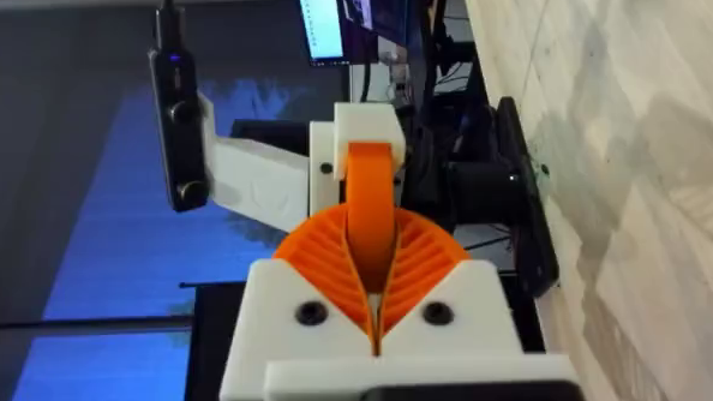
Q1. How far away does the spot at pixel (101, 168) sit from the point where this was shot?
Options: 1.8 m | 2.8 m
A1. 2.8 m

Q2. Quick one: depth of the spot at pixel (33, 323)?
Options: 4.1 m | 1.5 m | 2.5 m
A2. 2.5 m

Q3. How far off is the spot at pixel (171, 378) from the spot at pixel (53, 286)?
Options: 0.4 m | 0.9 m
A3. 0.9 m

Q4. What's the camera's distance to the spot at pixel (53, 286)?
Options: 2.5 m | 3.9 m
A4. 2.5 m

Q5. Could you check if the spot at pixel (66, 47) is closer to the camera than 6 m?
Options: Yes | No
A5. Yes

Q6. Please tell me the depth of the spot at pixel (553, 395) as seen from the camera. Report lengths in m. A rough figure will do.
A6. 0.1 m

Q7. what is distance of the spot at pixel (70, 197) to the camera
Options: 2.7 m | 4.3 m
A7. 2.7 m

